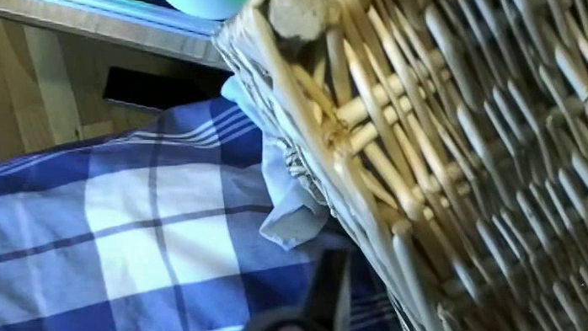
Q: Tell me if point (x=327, y=69) is farther away than point (x=504, y=299). True or false?
A: false
Q: At what distance from the camera does point (x=163, y=156) appear?
A: 812 mm
Q: Looking at this photo, what's the depth of point (x=51, y=237)?
A: 775 mm
Q: Camera-to-point (x=110, y=31) range?
A: 752 mm
Q: Find the depth of point (x=118, y=28).
A: 748 mm
Q: I'm wondering how far point (x=110, y=31) is from point (x=163, y=156).
A: 157 mm
